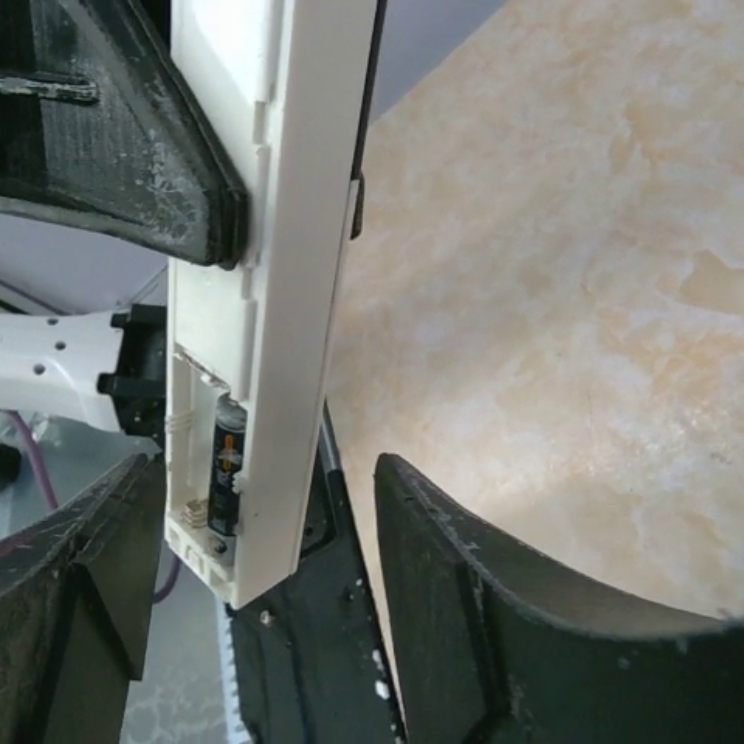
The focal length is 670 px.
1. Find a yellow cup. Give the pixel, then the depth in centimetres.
Not found
